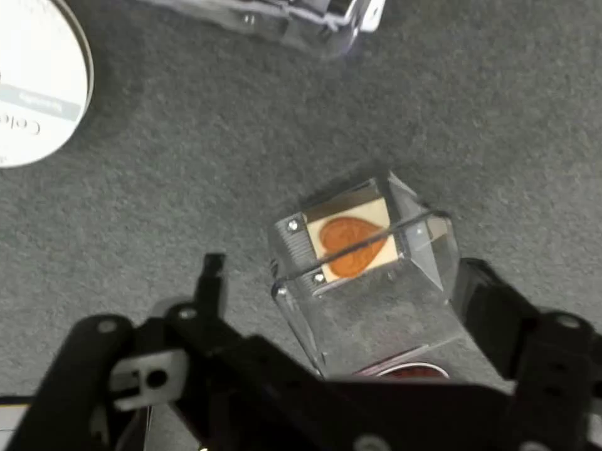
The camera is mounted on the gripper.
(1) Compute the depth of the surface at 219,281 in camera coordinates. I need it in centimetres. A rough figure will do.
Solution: Maybe 14 centimetres.
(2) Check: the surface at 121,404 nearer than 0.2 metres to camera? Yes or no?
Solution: Yes.
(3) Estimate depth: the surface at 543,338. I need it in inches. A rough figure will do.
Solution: 4 inches from the camera.
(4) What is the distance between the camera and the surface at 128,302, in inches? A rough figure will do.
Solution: It's 13 inches away.
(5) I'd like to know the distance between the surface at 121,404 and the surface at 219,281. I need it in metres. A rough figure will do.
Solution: Roughly 0.04 metres.
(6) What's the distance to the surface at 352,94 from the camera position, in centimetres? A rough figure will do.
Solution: Its depth is about 28 centimetres.
